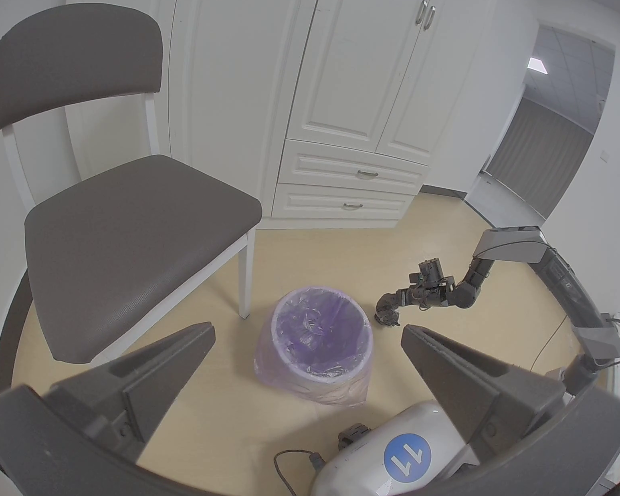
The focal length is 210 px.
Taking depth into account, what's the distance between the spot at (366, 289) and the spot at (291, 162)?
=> 60.4 cm
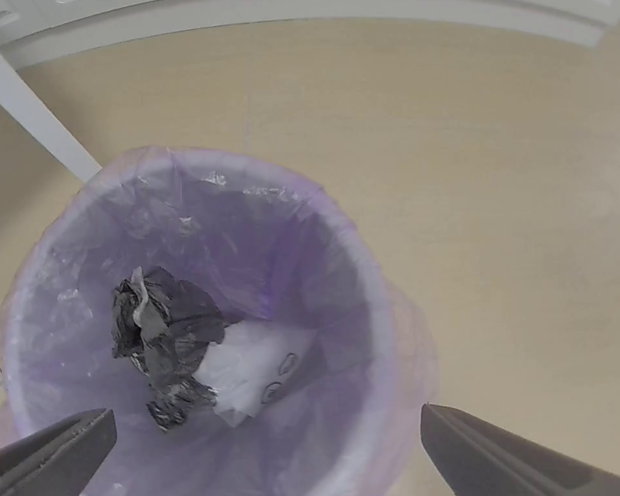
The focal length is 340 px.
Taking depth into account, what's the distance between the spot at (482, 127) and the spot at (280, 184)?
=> 46.0 cm
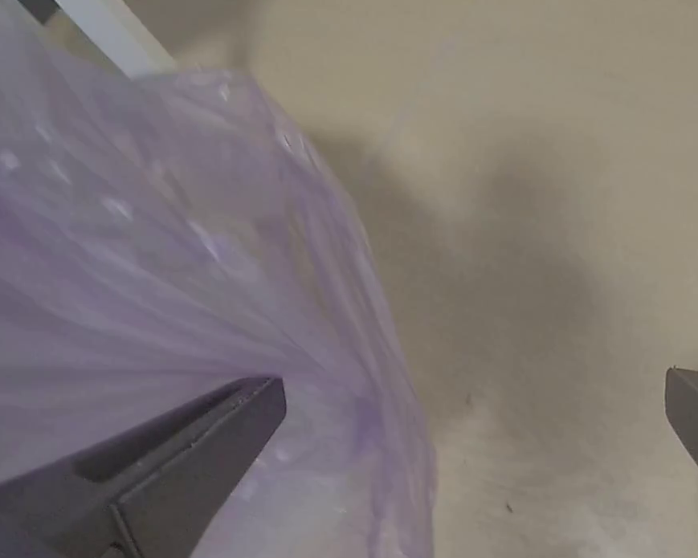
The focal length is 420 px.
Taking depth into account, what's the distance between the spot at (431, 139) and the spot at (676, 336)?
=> 21.6 cm
